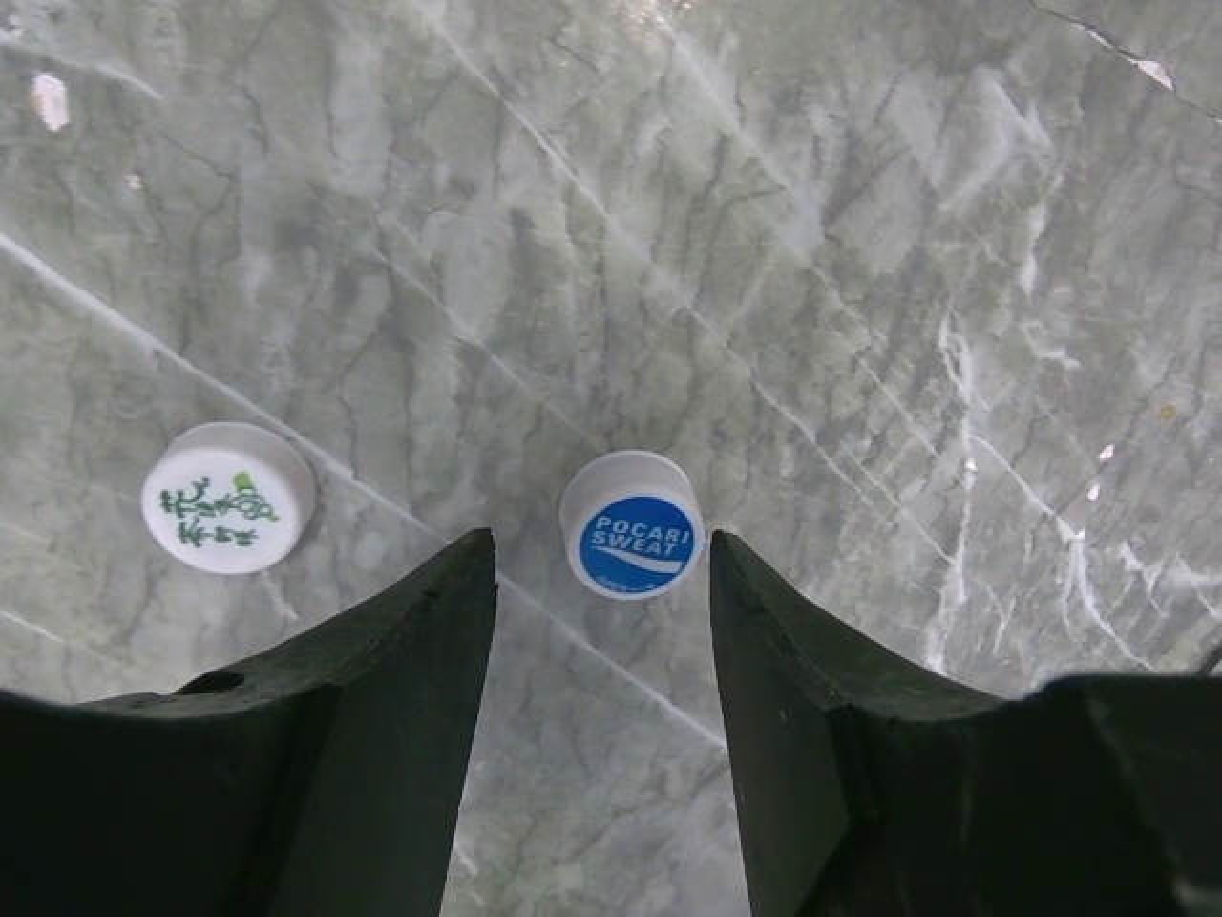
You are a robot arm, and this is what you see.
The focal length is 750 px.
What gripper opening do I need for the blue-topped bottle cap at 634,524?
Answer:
1.1 inches wide.
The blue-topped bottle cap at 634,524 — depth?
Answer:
Close to 6.1 inches.
